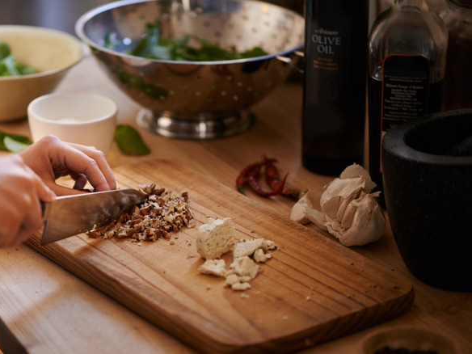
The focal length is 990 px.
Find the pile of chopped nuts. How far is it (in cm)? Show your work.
Pixel: (150, 217)
Endpoints: (90, 237), (187, 204)
Size in the image = sqrt((187 - 90)^2 + (237 - 204)^2) = 102 px
Physical size ≈ 11.2 cm
Distance from the camera = focal length * physical size / size in the image = 990 * 11.2 / 102 = 108.7 cm
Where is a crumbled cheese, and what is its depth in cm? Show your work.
Pixel: (239, 254)
Endpoints: (198, 233), (261, 271)
Size in the image = sqrt((261 - 198)^2 + (271 - 233)^2) = 74 px
Physical size ≈ 7.5 cm
Distance from the camera = focal length * physical size / size in the image = 990 * 7.5 / 74 = 100.3 cm
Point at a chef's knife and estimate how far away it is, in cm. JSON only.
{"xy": [77, 214], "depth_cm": 103.8}
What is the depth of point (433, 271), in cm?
98.2
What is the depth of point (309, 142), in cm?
121.5
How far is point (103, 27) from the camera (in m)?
1.448
